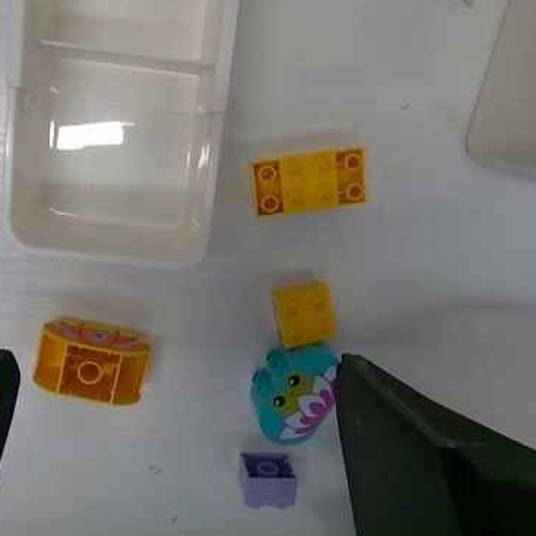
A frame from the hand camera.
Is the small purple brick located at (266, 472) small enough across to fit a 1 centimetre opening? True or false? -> false
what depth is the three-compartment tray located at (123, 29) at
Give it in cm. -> 30.1 centimetres
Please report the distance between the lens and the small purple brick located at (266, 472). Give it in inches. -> 14.1 inches
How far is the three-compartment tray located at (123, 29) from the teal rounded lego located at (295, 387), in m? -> 0.218 metres
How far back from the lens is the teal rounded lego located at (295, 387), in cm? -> 33.3 centimetres
